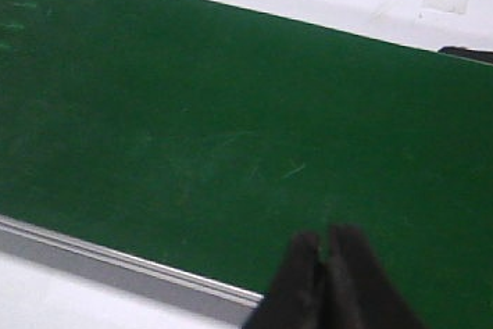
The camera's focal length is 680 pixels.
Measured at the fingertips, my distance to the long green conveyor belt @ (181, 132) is 23.2 cm.
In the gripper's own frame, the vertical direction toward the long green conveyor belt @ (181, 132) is down.
